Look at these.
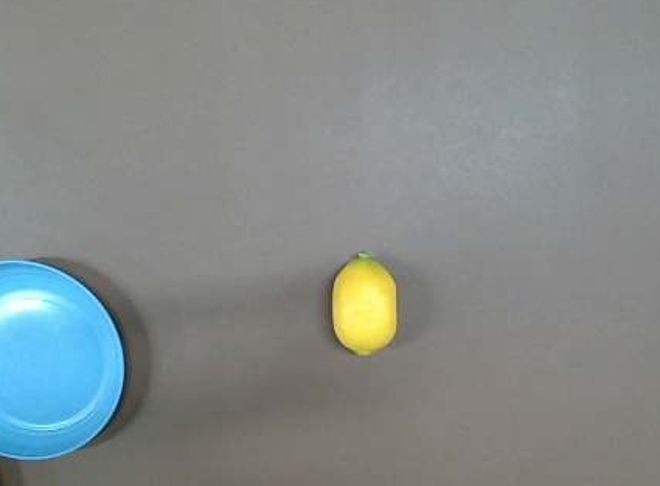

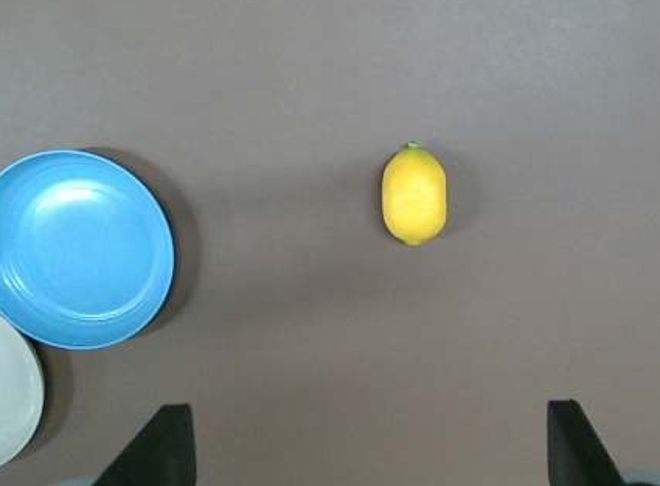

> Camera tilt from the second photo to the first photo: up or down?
Up
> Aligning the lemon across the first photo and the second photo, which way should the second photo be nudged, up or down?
Down
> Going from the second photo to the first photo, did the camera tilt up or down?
Up
